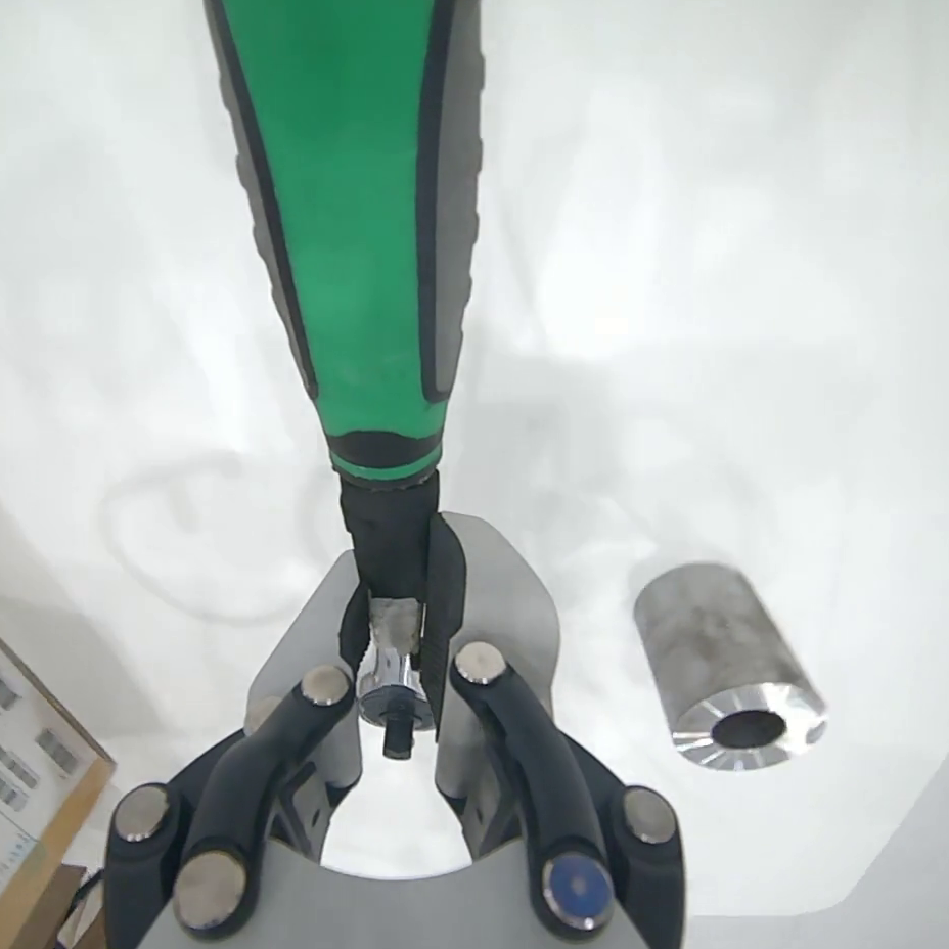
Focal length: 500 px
Need to know how long the short metal cylinder near column 738, row 701 is before moving on. Report lengths in millimetres.
Answer: 60
Please work out how wide the short metal cylinder near column 738, row 701 is. Report lengths in millimetres.
Answer: 37
Tell me the distance from the viewpoint to the short metal cylinder near column 738, row 701. Report lengths in millimetres.
Answer: 123
